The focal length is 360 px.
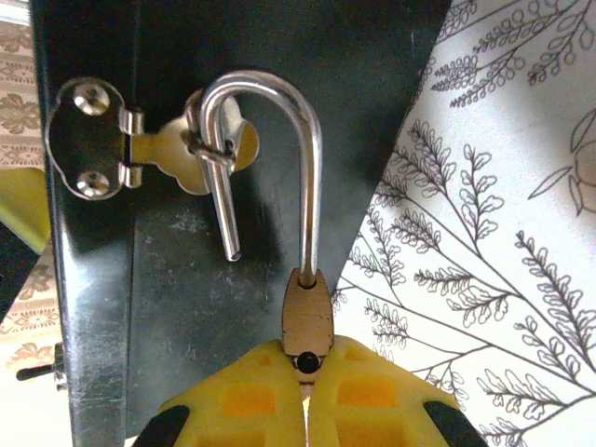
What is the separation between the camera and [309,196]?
3.37 inches

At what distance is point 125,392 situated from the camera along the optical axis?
0.123 metres

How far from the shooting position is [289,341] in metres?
0.090

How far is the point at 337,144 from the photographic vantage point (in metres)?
0.107

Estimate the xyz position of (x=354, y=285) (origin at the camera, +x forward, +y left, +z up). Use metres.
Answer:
(0.126, -0.019, -0.022)

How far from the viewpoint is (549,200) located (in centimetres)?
7.3

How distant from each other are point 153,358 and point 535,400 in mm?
109

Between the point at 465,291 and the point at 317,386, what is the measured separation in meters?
0.046

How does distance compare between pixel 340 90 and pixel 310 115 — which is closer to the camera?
pixel 310 115

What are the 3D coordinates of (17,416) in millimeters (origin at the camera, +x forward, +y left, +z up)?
(600, 472, -322)

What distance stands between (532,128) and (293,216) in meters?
0.065

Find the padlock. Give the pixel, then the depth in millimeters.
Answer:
(307,312), 95 millimeters

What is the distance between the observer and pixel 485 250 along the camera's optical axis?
85 millimetres

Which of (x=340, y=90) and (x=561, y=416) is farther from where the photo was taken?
(x=340, y=90)

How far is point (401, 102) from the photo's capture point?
0.102 m

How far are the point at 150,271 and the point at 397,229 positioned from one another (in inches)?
2.81

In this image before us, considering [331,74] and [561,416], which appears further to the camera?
[331,74]

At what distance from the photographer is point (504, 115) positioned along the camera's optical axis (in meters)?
0.080
